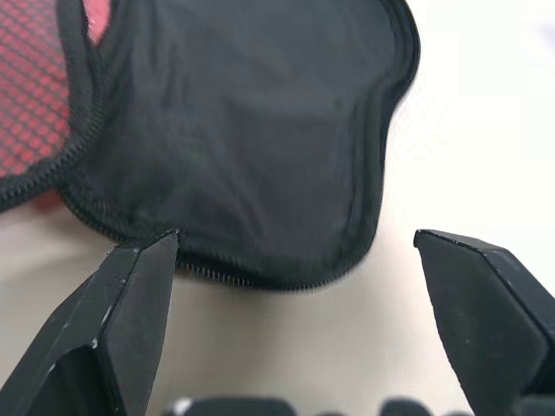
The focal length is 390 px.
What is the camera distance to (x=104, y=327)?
2.37 inches

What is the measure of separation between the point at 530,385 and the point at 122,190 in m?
0.115

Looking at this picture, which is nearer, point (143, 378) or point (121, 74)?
point (143, 378)

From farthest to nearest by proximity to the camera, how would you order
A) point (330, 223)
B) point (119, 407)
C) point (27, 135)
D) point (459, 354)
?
1. point (330, 223)
2. point (27, 135)
3. point (459, 354)
4. point (119, 407)

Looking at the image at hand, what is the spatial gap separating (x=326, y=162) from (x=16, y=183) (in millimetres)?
111

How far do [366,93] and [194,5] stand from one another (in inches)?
3.79

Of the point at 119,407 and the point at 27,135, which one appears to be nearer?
the point at 119,407

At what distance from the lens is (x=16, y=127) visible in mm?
111

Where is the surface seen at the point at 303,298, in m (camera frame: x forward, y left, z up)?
(0.128, -0.008, -0.030)

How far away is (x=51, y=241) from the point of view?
115mm

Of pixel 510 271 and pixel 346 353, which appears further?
pixel 346 353

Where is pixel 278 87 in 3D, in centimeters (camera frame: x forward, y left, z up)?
(18.5, 0.0, 5.7)

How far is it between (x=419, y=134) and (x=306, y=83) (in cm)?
6.1

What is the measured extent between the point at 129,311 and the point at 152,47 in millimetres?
133

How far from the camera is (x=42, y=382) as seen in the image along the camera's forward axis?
5.3 cm

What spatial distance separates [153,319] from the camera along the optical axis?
8.1 cm

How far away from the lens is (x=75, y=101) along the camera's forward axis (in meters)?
0.117

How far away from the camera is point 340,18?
222 mm

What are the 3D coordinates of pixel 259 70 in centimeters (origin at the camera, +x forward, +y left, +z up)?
(18.5, 0.8, 6.5)

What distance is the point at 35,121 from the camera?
4.43 inches

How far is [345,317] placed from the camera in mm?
126

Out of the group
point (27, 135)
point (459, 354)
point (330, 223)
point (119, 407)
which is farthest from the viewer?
point (330, 223)

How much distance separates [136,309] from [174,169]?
0.238 feet
